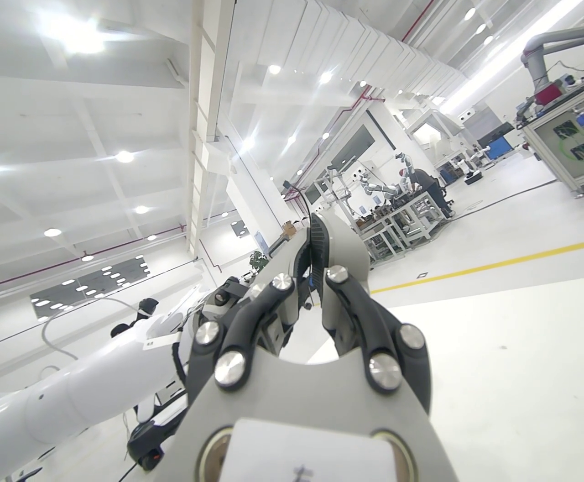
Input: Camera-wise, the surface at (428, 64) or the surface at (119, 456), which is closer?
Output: surface at (119, 456)
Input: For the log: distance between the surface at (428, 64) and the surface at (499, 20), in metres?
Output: 1.84
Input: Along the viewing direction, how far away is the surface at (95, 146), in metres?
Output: 3.10
